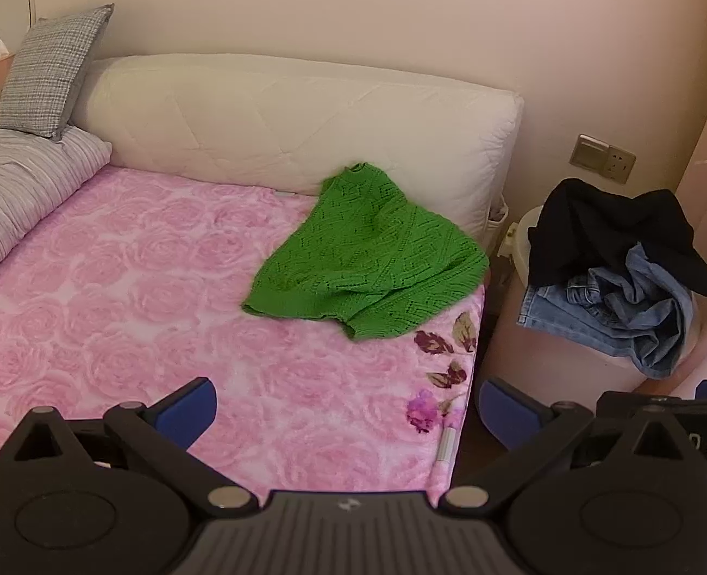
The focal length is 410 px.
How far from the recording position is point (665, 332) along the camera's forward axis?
0.515m

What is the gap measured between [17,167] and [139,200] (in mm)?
356

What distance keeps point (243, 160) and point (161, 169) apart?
246 millimetres

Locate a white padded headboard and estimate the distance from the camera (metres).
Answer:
(302, 121), 0.754 metres

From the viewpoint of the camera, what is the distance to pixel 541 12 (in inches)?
25.47

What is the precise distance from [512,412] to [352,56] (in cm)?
91.4

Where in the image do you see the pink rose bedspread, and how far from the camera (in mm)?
(139, 317), 593 mm

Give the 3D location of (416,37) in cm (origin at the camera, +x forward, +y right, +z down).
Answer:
(76.2, 14.1, -55.3)

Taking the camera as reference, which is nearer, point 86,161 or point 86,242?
point 86,242

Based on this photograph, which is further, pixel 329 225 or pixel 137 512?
pixel 329 225

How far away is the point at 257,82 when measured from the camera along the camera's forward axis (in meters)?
0.754

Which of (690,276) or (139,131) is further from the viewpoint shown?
(139,131)

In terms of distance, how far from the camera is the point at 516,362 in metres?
0.799

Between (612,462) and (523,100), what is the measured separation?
35.10 inches

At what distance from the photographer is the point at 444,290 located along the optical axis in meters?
0.629

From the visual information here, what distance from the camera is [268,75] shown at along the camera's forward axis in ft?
2.472

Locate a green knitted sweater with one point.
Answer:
(366, 263)

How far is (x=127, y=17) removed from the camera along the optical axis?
2.671ft

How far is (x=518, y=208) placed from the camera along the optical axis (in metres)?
0.973

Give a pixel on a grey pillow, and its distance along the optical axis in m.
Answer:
[51,72], 0.718 m

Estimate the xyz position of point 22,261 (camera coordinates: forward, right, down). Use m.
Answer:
(0.661, -0.728, -0.054)
